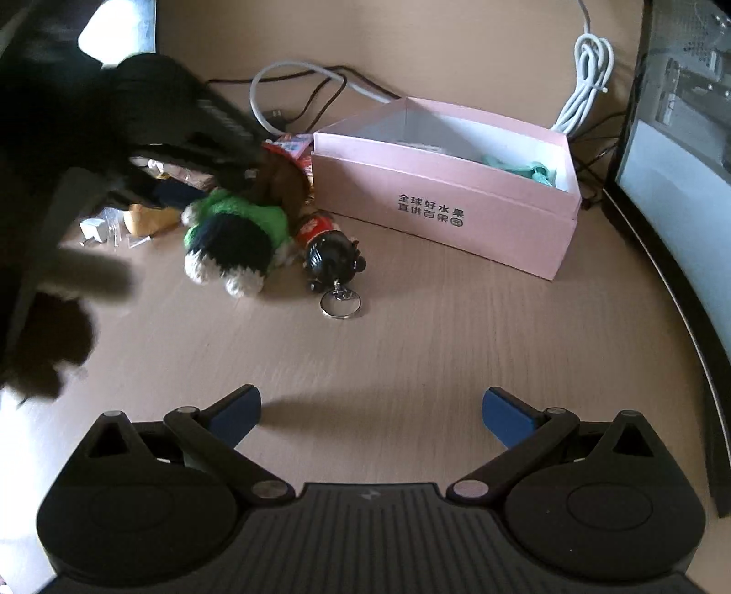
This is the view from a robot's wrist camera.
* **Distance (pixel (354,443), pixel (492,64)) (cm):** 41.4
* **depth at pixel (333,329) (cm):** 18.3
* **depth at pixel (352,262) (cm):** 19.9
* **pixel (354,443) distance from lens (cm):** 13.8
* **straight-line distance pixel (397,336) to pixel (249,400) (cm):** 8.9
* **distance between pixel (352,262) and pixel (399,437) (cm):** 10.4
